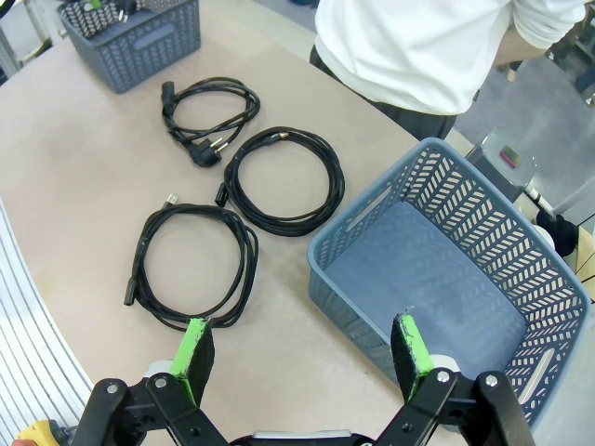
far object the surface at (350,334) vs the surface at (33,391): surface at (33,391)
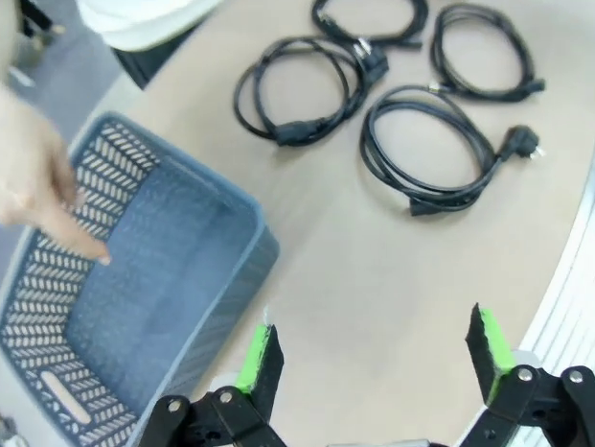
far object the surface at (13,285) vs the surface at (565,35): surface at (565,35)
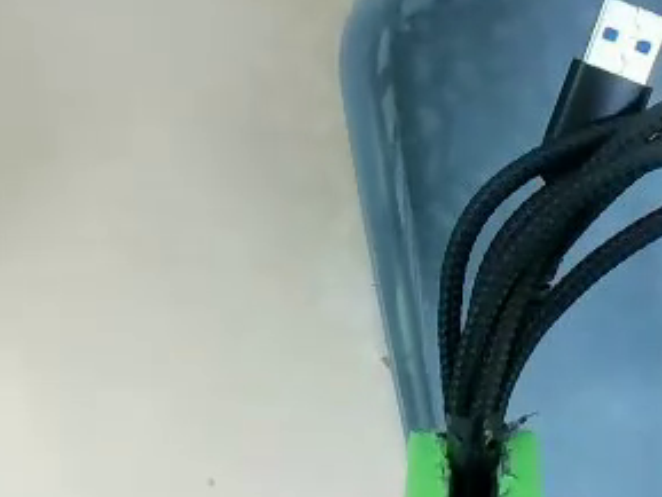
far object the surface at (367,317) vs the surface at (452,399): surface at (367,317)
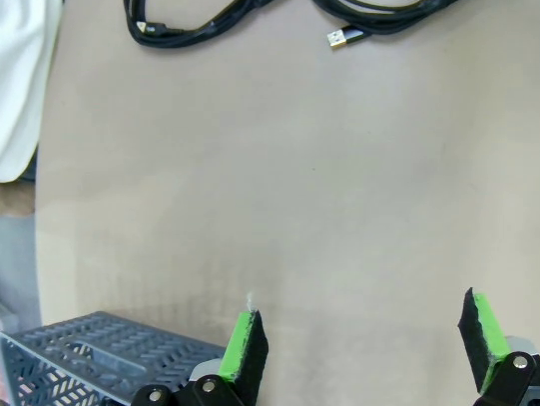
far object the surface at (5,245) vs the surface at (344,6): surface at (5,245)
